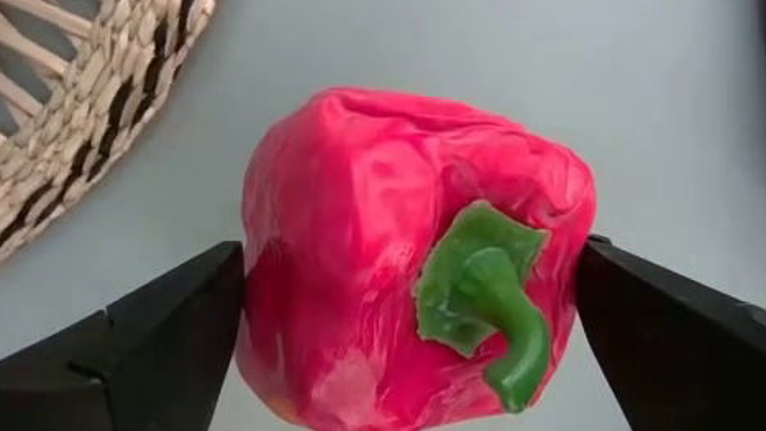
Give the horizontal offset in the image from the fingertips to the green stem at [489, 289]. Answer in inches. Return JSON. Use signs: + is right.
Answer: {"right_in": 0.4}
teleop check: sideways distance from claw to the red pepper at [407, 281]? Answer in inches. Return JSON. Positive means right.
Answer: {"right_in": -0.2}
